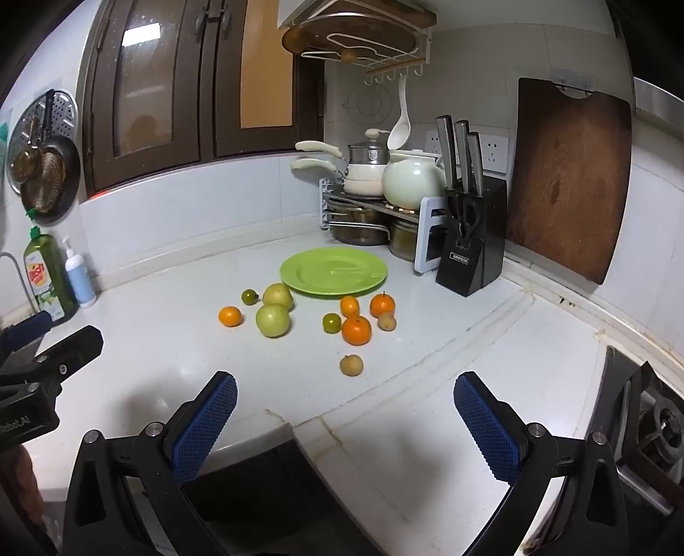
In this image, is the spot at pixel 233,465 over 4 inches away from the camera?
Yes
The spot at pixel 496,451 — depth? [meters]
Around 0.065 meters
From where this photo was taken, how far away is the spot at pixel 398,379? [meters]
Around 0.316 meters
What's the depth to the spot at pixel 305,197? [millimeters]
Around 774 millimeters
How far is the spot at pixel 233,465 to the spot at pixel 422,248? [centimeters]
Around 48.9 centimeters
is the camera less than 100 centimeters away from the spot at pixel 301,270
Yes
